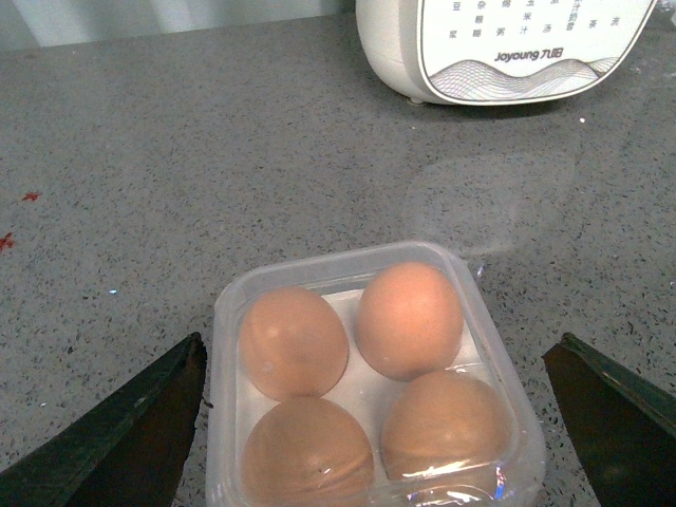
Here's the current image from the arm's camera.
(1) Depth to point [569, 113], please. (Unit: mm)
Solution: 345 millimeters.
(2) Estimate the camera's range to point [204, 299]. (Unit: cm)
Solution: 23.2 centimeters.
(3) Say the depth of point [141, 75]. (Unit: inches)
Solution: 17.3 inches.
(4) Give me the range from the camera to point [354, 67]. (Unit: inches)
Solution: 16.5 inches.
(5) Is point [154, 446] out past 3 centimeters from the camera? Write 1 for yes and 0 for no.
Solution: 1
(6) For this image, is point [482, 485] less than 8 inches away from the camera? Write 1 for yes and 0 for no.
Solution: 1
